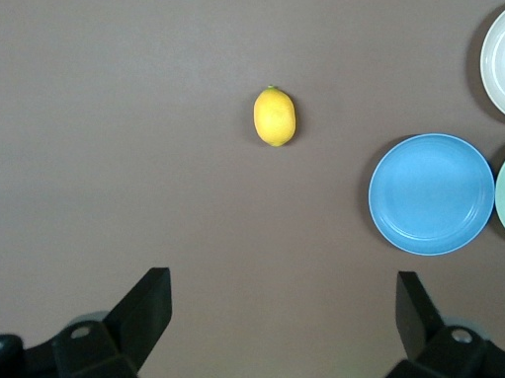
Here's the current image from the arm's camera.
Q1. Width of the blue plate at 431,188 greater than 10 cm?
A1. Yes.

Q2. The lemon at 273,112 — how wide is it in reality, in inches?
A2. ~2.3 in.

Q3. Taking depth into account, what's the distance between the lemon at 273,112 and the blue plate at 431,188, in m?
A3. ~0.283 m.

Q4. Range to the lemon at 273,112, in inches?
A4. ~21.9 in.

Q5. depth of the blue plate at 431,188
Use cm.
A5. ~62.0 cm.

